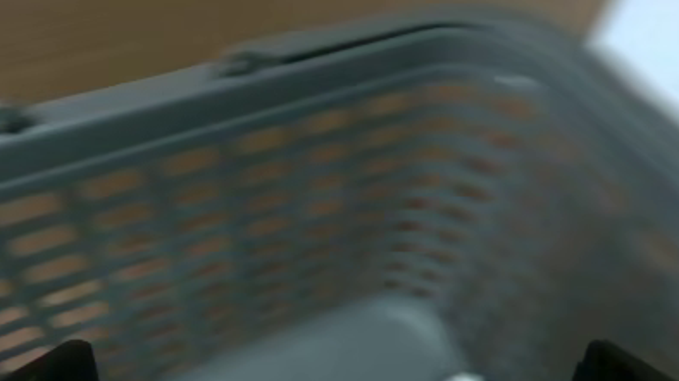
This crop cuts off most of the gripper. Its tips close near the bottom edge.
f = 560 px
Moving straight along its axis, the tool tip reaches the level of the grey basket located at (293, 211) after 21.2 cm.
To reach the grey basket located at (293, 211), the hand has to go left.
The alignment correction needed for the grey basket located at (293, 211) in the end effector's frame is 2.3 cm left and 8.9 cm down.
